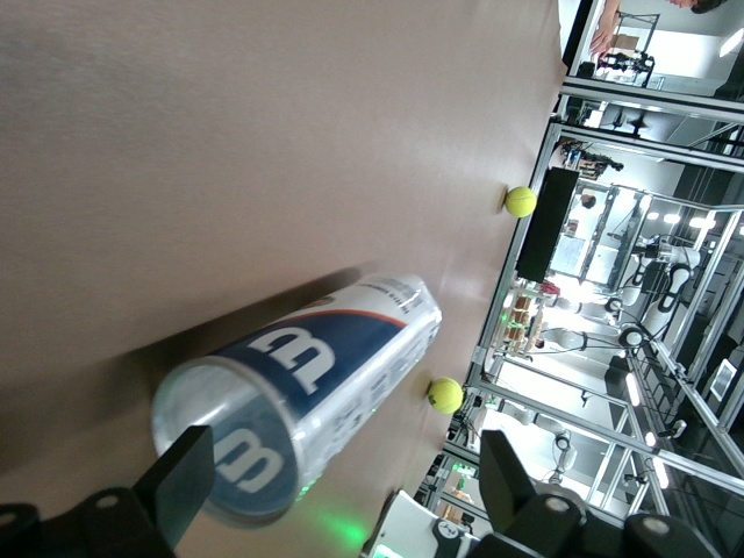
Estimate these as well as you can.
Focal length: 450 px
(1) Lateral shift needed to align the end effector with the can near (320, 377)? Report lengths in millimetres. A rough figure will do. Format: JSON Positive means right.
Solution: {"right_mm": -13}
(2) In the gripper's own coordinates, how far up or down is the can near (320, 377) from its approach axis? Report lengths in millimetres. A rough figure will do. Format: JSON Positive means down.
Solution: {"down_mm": -20}
